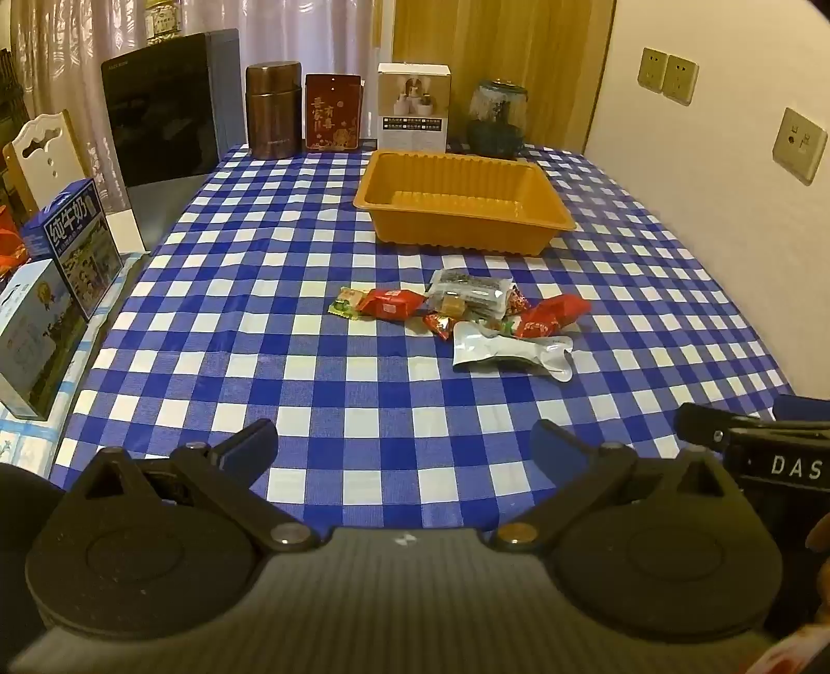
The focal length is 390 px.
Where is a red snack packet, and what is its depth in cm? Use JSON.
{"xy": [390, 305], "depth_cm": 37.2}
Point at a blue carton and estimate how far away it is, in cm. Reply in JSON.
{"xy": [79, 230], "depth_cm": 64.2}
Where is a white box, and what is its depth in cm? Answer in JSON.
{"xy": [413, 92], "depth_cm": 61.0}
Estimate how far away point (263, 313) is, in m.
0.382
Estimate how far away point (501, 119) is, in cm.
68.3
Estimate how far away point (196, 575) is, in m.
0.044
